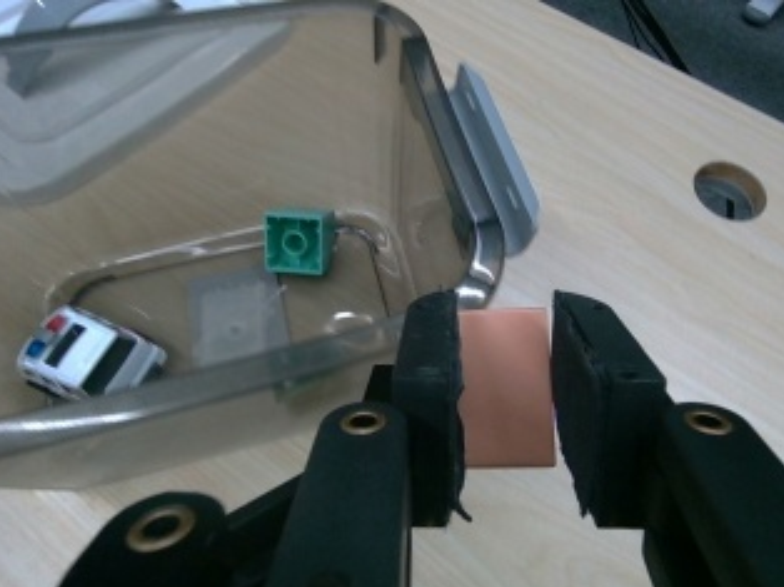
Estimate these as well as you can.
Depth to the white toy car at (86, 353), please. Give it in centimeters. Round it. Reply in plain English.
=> Seen from the camera, the white toy car at (86, 353) lies at a depth of 24 cm.
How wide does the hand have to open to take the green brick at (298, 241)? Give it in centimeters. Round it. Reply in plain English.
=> The span of the green brick at (298, 241) from edge to edge is 4 cm.
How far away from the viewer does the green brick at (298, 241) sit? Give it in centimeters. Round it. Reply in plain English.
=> Seen from the camera, the green brick at (298, 241) lies at a depth of 30 cm.
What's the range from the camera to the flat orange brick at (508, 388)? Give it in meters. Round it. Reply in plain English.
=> From where the picture was taken, the flat orange brick at (508, 388) is about 0.10 m away.
